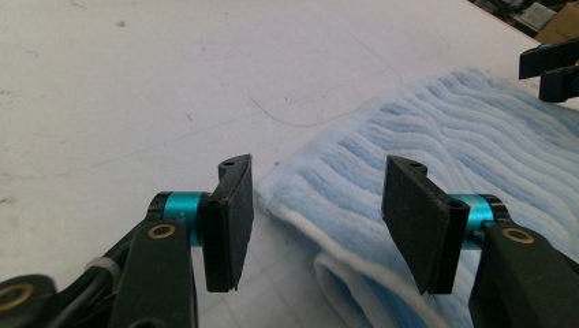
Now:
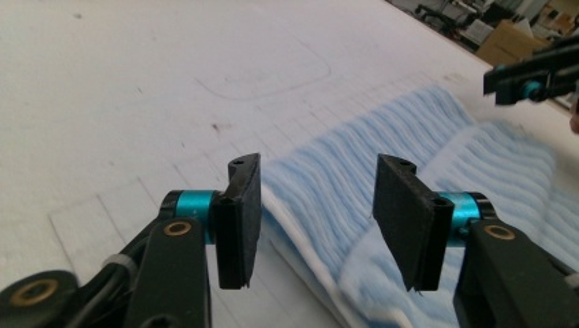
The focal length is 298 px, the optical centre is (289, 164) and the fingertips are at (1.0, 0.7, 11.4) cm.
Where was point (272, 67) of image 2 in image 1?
[336, 81]
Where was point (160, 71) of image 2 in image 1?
[212, 91]
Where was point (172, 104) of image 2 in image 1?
[227, 135]
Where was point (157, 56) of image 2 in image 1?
[208, 71]
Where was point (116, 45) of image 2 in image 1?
[162, 59]
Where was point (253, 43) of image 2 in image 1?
[313, 49]
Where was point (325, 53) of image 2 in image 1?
[393, 60]
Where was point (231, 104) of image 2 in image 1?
[294, 133]
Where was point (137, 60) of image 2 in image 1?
[185, 78]
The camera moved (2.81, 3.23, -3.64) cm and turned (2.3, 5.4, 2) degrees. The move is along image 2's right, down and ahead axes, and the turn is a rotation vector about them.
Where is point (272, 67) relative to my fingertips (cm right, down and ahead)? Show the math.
Same point in image 1: (336, 81)
Lens distortion: small
With the camera's turn undone = (336, 81) rotated by (-2.3, -5.4, -2) degrees = (305, 93)
Parallax in x = 305 − 272 = 33 px
Pixels from centre = 305 − 289 = 16 px
Depth = (focal length × move right − pixels from centre × move ahead) / parallax = (298 × 2.81 − 16 × (-3.64)) / 33 = (837.38 − (-58.24)) / 33 = 895.62 / 33 = 27.1 cm
Right of the camera = (x − centre x) × depth / focal length = (272 − 289) × 27.1 / 298 = -1.5 cm
Down from the camera = (y − centre y) × depth / focal length = (67 − 164) × 27.1 / 298 = -8.8 cm
Offset = (right, down, depth) − fingertips = (-1.5, -8.8, 27.1) − (1.0, 0.7, 11.4) = (-2.5, -9.5, 15.7) cm
Is that point where the fingertips would close? no
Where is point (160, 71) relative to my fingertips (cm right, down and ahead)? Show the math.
Same point in image 1: (212, 91)
Lens distortion: small
With the camera's turn undone = (212, 91) rotated by (-2.3, -5.4, -2) degrees = (180, 105)
Parallax in y = 105 − 71 = 34 px
Pixels from centre = 105 − 164 = -59 px
Depth = (focal length × move down − pixels from centre × move ahead) / parallax = (298 × 3.23 − (-59) × (-3.64)) / 34 = (962.54 − 214.76) / 34 = 747.78 / 34 = 22.0 cm
Right of the camera = (x − centre x) × depth / focal length = (160 − 289) × 22.0 / 298 = -9.5 cm
Down from the camera = (y − centre y) × depth / focal length = (71 − 164) × 22.0 / 298 = -6.9 cm
Offset = (right, down, depth) − fingertips = (-9.5, -6.9, 22.0) − (1.0, 0.7, 11.4) = (-10.5, -7.6, 10.6) cm
Is that point where the fingertips would close? no
